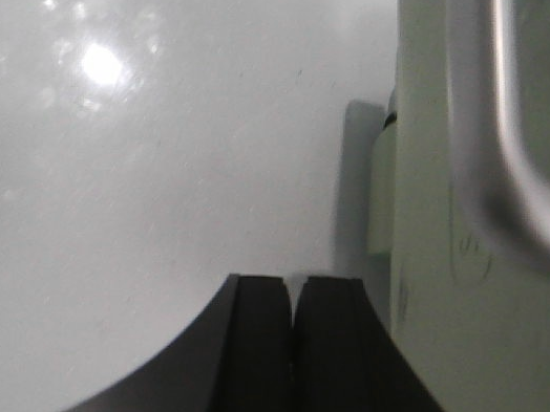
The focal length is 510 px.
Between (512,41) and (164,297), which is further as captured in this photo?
(164,297)

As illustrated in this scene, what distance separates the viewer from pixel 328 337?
0.092 metres

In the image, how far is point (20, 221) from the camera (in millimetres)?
292

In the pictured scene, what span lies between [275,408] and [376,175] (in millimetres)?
284

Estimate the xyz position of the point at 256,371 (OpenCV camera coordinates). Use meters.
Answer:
(-0.003, 0.027, 0.084)

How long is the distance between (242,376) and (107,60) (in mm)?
293

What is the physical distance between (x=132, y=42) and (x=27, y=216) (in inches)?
5.09

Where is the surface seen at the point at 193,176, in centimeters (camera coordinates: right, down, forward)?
(-5.2, -1.9, 33.1)

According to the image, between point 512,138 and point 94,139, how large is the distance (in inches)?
9.93

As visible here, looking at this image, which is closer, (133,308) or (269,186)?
(133,308)

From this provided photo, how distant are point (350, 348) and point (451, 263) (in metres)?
0.140

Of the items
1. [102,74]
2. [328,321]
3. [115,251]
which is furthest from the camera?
[102,74]

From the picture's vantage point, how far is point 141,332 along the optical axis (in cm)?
29.8

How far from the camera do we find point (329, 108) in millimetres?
381

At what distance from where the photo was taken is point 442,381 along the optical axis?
0.207m

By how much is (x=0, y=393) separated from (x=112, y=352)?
55mm

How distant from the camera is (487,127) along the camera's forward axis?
0.131 meters

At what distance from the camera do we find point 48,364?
279mm

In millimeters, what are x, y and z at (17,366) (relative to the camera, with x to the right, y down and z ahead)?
(-132, 83, 274)

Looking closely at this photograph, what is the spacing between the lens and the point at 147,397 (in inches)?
2.85

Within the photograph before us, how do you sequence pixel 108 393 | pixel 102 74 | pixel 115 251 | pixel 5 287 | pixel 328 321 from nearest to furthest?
pixel 108 393, pixel 328 321, pixel 5 287, pixel 115 251, pixel 102 74

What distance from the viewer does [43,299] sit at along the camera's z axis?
0.286 m

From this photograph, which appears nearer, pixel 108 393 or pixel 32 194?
pixel 108 393
